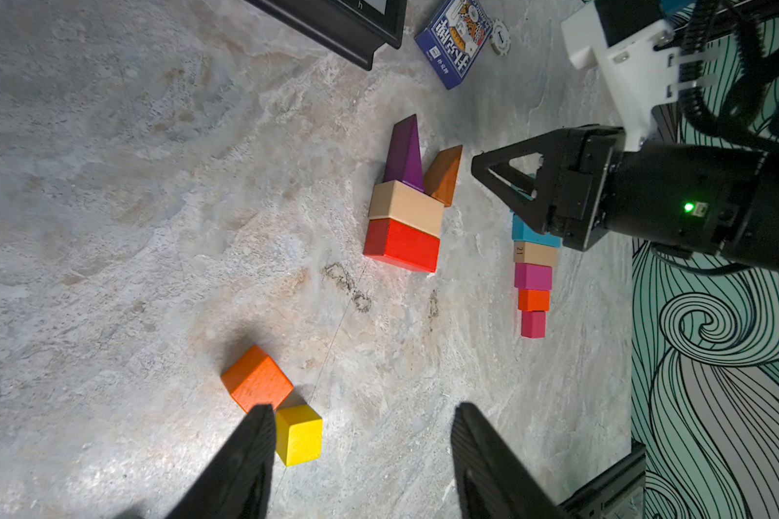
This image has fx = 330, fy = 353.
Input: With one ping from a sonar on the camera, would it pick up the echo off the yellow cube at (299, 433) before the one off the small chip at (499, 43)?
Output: Yes
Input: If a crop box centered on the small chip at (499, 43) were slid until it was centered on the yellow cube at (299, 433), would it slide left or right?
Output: Left
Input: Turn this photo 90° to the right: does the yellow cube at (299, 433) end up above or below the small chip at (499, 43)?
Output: Above
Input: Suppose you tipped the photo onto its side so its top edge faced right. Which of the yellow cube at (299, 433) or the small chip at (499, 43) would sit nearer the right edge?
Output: The small chip
